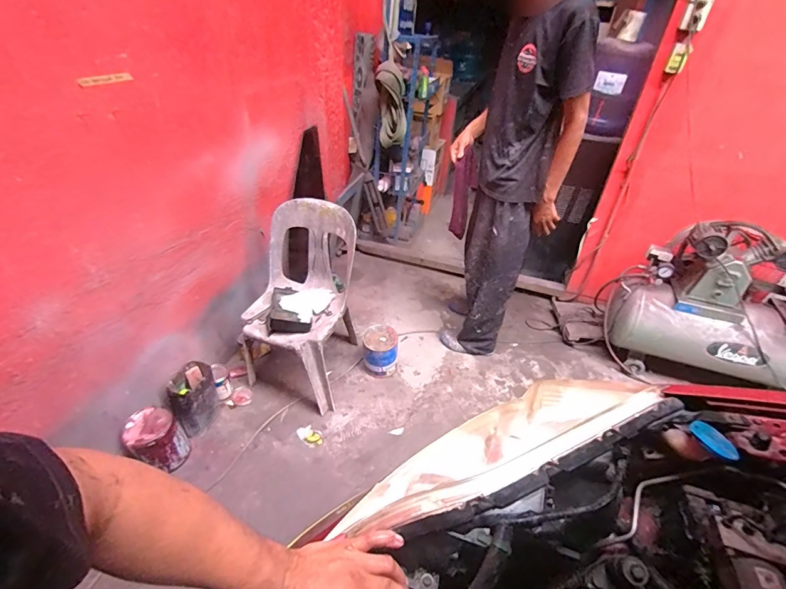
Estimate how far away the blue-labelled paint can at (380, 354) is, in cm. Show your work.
Opposite edges: (380, 324), (380, 376)
Physical size ≈ 24.6 cm
Apparent size = 376 − 324 = 52 px
Focal length ≈ 380 px
Distance = focal length × physical size / apparent size = 380 × 24.6 / 52 = 179.8 cm
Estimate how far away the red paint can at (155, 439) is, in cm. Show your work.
Opposite edges: (125, 423), (191, 451)
Physical size ≈ 25.7 cm
Apparent size = √((191 − 125)² + (451 − 423)²) = 72 px
Distance = focal length × physical size / apparent size = 380 × 25.7 / 72 = 135.6 cm
